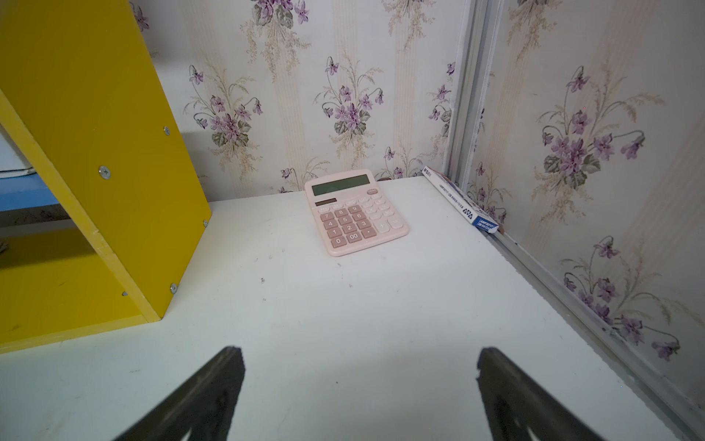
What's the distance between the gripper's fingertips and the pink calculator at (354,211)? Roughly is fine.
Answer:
Roughly 0.28 meters
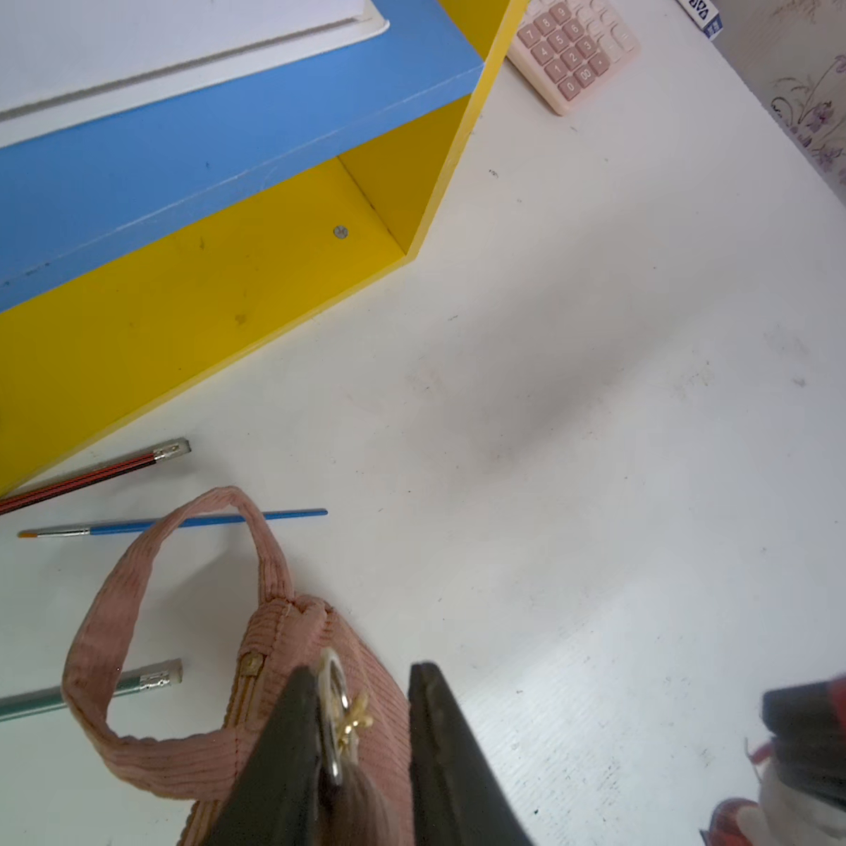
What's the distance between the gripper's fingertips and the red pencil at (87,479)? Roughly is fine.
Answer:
Roughly 0.22 meters
